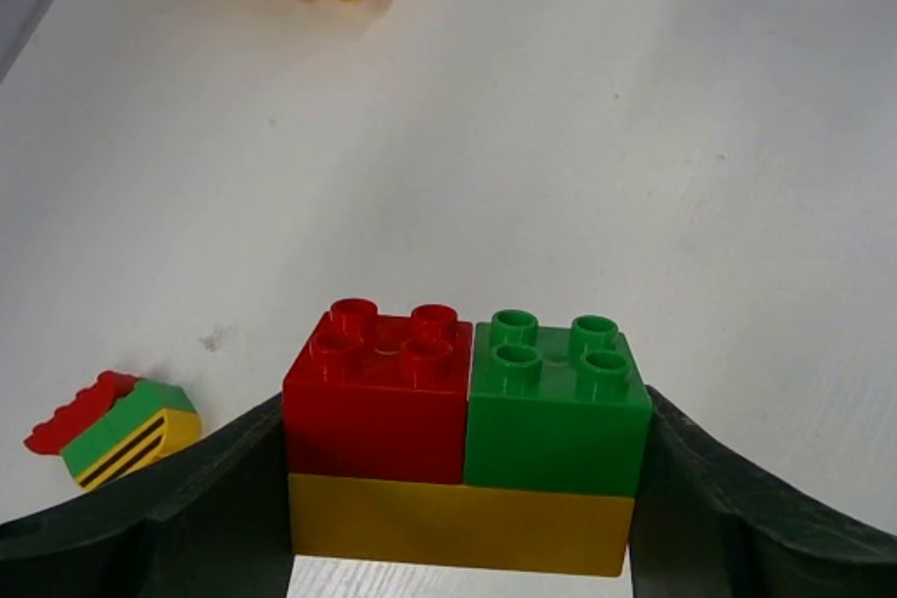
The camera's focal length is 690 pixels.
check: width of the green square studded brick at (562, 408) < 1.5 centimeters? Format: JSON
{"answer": false}

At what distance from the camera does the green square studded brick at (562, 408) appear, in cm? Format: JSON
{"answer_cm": 11.7}

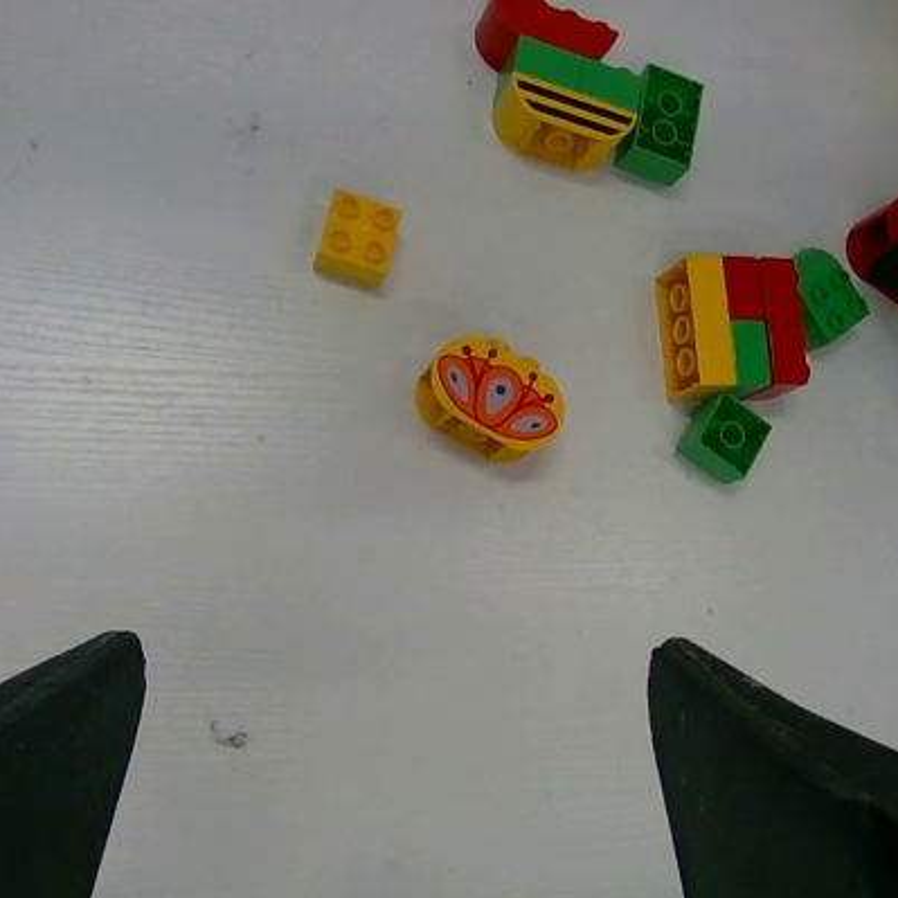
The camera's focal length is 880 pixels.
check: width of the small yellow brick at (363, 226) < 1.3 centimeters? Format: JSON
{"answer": false}

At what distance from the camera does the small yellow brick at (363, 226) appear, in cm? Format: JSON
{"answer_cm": 38.4}

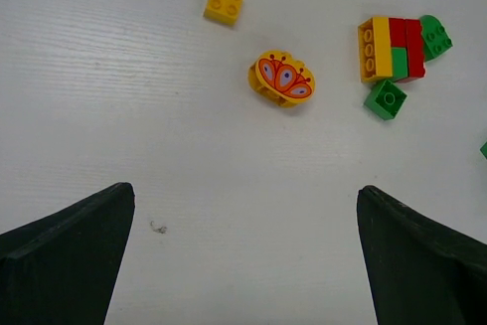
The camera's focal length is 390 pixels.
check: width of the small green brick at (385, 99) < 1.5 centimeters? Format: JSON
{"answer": false}

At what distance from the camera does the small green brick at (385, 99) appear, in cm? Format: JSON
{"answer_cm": 42.0}

